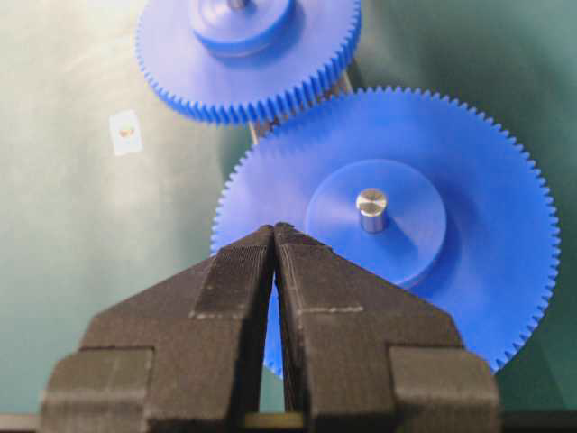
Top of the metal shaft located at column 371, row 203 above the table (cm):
8.1
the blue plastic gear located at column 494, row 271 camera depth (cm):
23.7
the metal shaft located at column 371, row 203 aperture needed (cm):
1.1
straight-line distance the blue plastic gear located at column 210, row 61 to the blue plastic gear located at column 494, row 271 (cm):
16.0
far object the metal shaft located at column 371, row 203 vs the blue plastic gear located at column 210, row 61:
blue plastic gear
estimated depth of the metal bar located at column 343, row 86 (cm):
32.2
